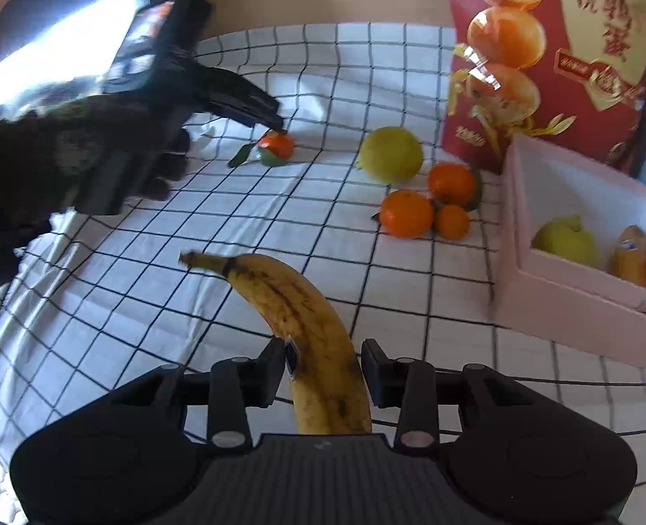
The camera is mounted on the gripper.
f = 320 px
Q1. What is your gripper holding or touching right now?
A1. The banana is between my gripper's jaws.

Q2. Please tell me the depth of the red printed fruit carton near column 551, row 62 as seen from the camera.
A2. 210 mm

Q3. Range to the checked tablecloth near column 319, row 88?
A3. 371 mm

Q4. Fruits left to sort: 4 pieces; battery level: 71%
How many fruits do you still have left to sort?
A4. 4 pieces

Q5. Quick check: how far is the yellow-green pear near column 390, row 155 from the pink box near column 547, row 298?
A5. 189 mm

Q6. From this vantage point, how far off is the yellow-green pear near column 390, row 155?
A6. 282 mm

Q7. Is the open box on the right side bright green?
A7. No, the open box on the right is pale pink.

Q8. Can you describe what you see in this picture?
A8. A black gripper is at a banana on a white cloth with dark grid lines, with small orange fruits, a yellow-green fruit, a pink box holding fruit, a red printed package and another dark robotic arm around it.

